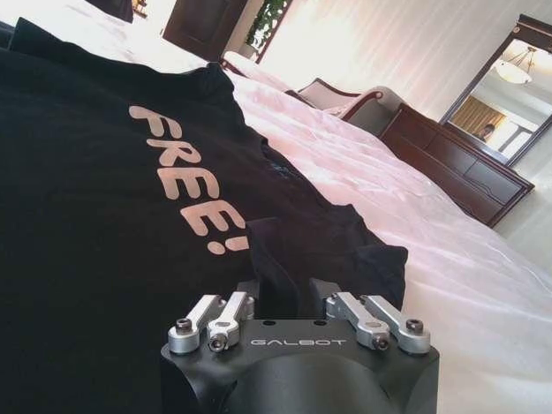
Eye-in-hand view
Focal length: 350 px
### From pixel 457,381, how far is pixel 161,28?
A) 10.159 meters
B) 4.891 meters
B) 4.891 meters

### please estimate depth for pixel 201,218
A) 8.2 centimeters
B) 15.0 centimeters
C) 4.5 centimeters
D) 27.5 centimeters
D) 27.5 centimeters

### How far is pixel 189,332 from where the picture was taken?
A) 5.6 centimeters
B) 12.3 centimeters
B) 12.3 centimeters

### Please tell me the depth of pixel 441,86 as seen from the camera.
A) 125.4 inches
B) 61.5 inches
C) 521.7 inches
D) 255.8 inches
A) 125.4 inches

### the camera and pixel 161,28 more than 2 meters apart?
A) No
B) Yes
B) Yes

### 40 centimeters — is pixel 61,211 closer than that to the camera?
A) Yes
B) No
A) Yes

